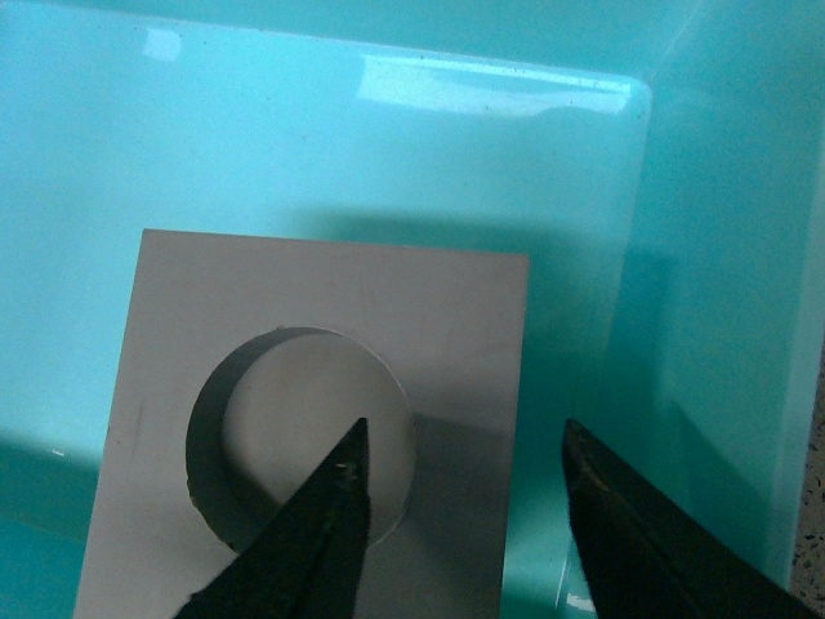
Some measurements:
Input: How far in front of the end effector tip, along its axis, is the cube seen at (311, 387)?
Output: Roughly 18 mm.
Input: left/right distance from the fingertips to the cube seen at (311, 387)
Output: Should be 31 mm to the left.
